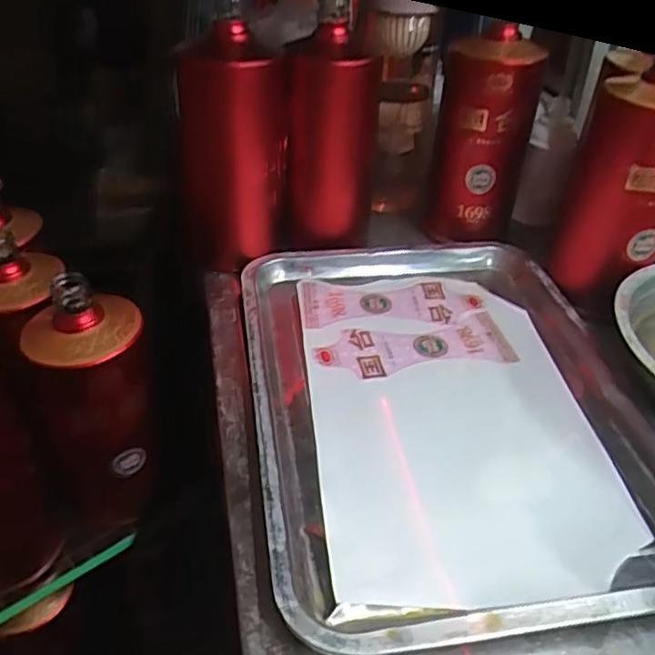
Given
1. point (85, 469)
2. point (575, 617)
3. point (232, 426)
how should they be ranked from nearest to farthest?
point (575, 617) → point (232, 426) → point (85, 469)

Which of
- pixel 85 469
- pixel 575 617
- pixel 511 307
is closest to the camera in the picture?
pixel 575 617

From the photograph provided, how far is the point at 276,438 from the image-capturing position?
385mm

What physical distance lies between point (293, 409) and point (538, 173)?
360mm

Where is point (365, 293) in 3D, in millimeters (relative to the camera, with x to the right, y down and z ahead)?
(32, -29, 534)

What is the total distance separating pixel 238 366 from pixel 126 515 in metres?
0.165

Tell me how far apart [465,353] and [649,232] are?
0.537 feet

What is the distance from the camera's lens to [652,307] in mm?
487

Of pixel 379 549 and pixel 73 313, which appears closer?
pixel 379 549

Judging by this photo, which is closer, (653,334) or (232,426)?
(232,426)

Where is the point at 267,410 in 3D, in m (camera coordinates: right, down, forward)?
(-0.038, 0.053, 0.401)

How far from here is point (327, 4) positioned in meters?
0.491

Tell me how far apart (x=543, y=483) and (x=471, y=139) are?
0.306m

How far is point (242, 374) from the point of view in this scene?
44.4 centimetres

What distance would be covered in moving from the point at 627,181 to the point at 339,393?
0.259 meters

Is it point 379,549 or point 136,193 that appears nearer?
point 379,549

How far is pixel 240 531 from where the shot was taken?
1.123 ft

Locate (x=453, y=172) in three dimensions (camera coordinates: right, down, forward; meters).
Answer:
(0.114, -0.140, 0.566)

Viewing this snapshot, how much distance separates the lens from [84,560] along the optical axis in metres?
0.485

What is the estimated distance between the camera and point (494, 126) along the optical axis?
0.530m

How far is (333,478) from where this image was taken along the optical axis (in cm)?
37.7

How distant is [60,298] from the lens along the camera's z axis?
1.390ft

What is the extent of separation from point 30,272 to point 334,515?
29.9 cm
